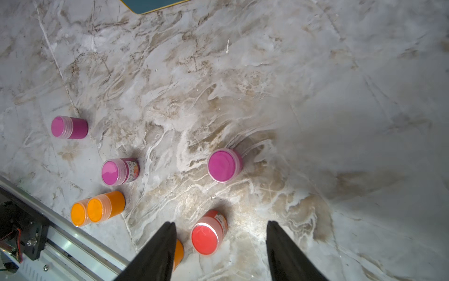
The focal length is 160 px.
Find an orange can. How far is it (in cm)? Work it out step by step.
Pixel: (105, 205)
Endpoints: (101, 194), (110, 217)
Apparent size = sqrt((110 - 101)^2 + (217 - 194)^2) = 25 px
True size: about 3.2 cm
Distance from the camera = focal length * true size / apparent size = 160 * 3.2 / 25 = 20.5 cm
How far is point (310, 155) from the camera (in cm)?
16.7
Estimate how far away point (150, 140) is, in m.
0.230
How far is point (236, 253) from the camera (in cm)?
18.6
